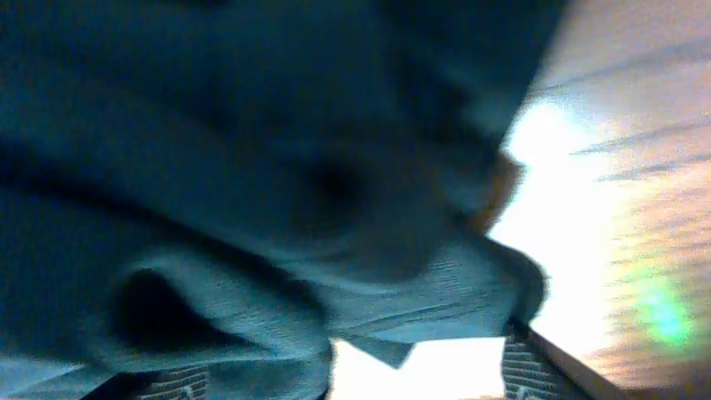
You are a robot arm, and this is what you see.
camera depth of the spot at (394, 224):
7.9 centimeters
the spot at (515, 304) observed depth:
9.6 centimeters
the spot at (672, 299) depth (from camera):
12.6 centimeters
